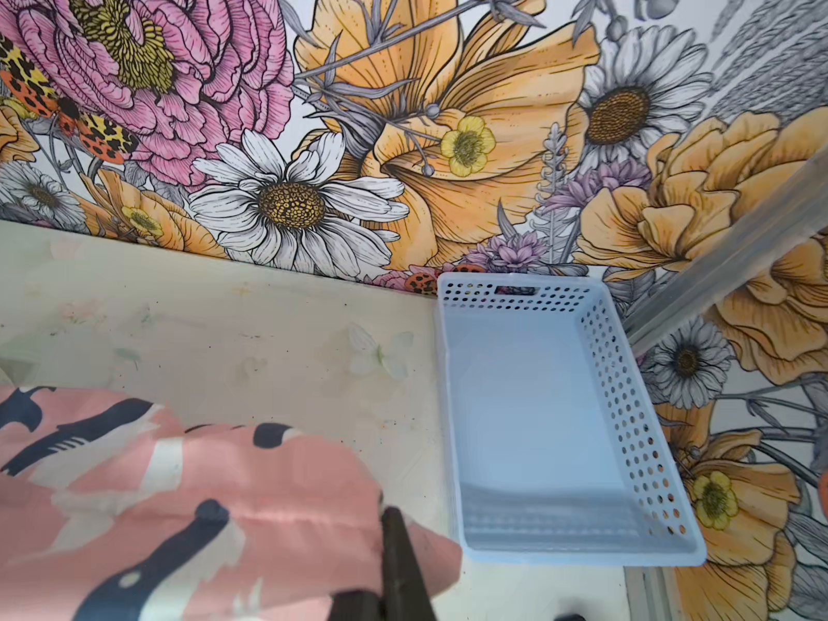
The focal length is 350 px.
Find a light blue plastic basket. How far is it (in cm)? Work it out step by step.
Location: (566, 482)
Edge pixels: (561, 277), (579, 563)
Size in the image = √((579 − 561)² + (563 − 277)²) = 287 px
Actual size ≈ 34.5 cm
Distance from the camera = focal length × actual size ÷ size in the image = 350 × 34.5 ÷ 287 = 42.1 cm
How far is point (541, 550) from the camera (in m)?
0.353
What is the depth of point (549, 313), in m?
0.566
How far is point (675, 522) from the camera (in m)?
0.381
